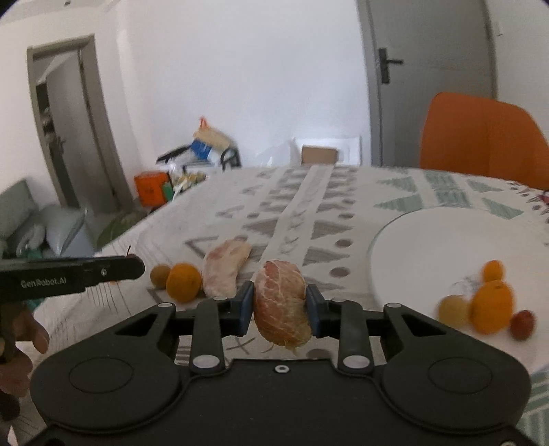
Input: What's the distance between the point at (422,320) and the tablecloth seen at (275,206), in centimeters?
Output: 32.0 centimeters
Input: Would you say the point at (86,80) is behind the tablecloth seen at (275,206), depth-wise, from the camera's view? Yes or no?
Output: yes
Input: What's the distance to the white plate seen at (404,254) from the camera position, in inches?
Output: 8.6 inches
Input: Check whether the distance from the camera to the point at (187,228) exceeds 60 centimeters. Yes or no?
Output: no
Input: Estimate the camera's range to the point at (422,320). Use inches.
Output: 2.9 inches
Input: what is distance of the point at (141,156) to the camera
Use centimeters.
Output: 234.0 centimeters
